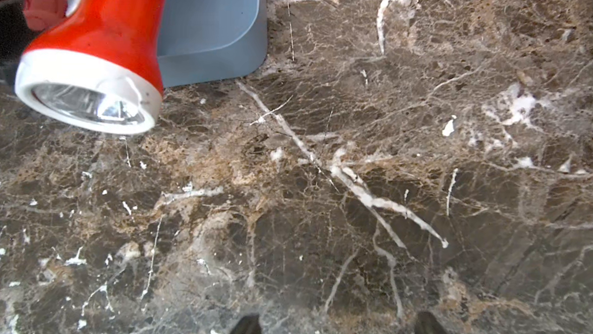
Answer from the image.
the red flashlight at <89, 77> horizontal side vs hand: Left
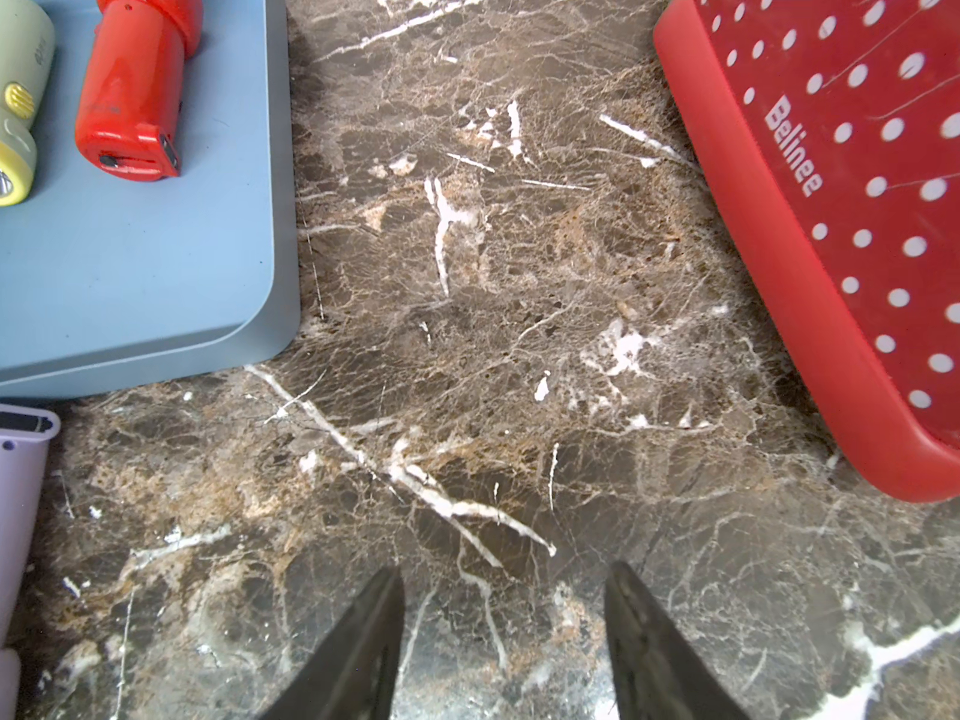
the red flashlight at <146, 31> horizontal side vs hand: Left
